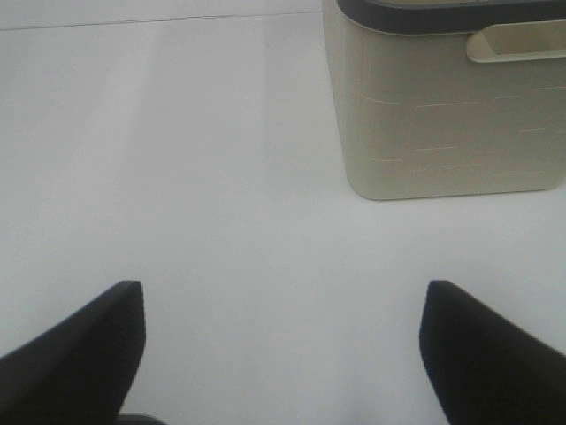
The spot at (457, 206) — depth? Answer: 41.4 cm.
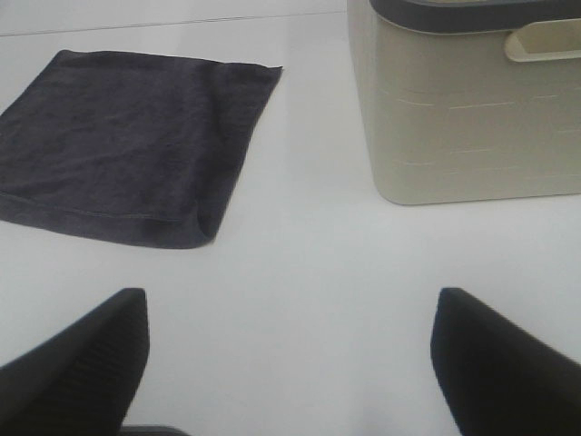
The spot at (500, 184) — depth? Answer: 39.9 cm.
